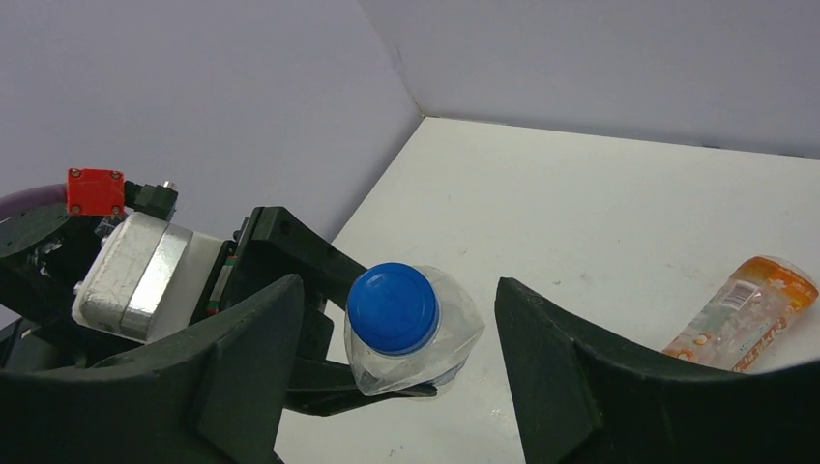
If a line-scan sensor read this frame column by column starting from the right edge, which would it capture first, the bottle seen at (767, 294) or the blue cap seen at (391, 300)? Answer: the bottle
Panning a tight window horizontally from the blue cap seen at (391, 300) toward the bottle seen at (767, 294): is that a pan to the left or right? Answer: right
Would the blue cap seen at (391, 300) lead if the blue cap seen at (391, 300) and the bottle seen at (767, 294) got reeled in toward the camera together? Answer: yes
